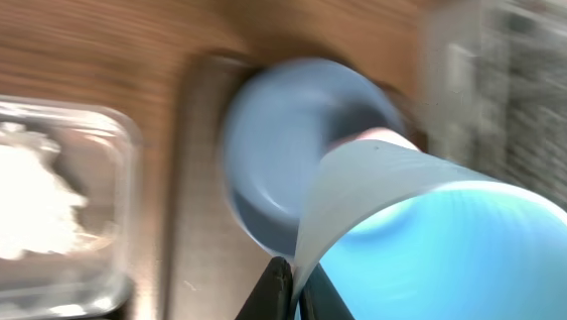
depth excess of point (150, 254) over point (535, 306)	221 mm
point (421, 170) camera distance	88 mm
point (178, 29) range from camera	321 mm
range to point (566, 176)	504 mm
